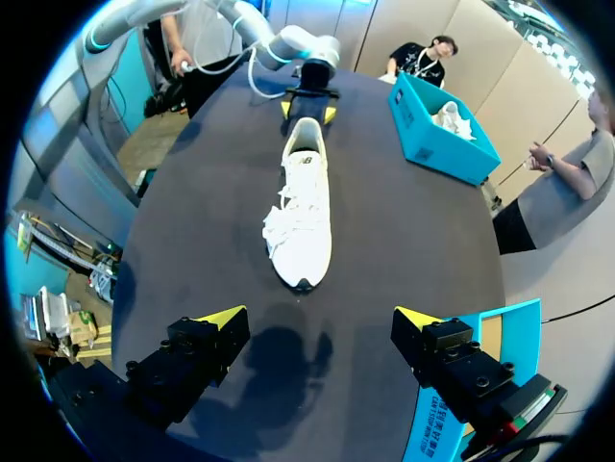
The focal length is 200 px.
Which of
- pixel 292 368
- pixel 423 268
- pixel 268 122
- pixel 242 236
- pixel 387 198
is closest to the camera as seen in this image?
pixel 292 368

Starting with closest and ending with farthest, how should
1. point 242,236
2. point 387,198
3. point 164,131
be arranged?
1. point 242,236
2. point 387,198
3. point 164,131

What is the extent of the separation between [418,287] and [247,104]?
671 millimetres

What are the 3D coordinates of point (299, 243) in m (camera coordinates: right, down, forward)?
(-0.033, 0.011, 0.300)

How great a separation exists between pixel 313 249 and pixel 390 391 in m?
0.297

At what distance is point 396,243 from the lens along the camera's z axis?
0.387 metres

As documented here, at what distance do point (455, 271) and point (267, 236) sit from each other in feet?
1.331

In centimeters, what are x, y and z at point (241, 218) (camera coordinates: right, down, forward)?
(-14.8, -3.3, 35.6)

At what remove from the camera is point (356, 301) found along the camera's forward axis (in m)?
0.332

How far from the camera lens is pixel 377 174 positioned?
0.449 m

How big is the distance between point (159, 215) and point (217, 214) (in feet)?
0.486

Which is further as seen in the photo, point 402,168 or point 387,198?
point 402,168

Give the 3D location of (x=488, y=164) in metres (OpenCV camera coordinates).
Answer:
(0.501, -0.217, 0.422)

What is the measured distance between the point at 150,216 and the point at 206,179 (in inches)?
6.10

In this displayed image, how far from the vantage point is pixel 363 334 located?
12.25 inches

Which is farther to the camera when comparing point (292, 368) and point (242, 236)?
point (242, 236)

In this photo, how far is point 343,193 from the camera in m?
0.411

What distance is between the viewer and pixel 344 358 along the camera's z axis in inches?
11.46

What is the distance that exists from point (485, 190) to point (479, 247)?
2011 mm

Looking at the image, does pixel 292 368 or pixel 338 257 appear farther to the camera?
pixel 338 257

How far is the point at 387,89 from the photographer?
685 millimetres

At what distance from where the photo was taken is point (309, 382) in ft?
0.876

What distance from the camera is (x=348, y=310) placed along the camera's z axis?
324mm
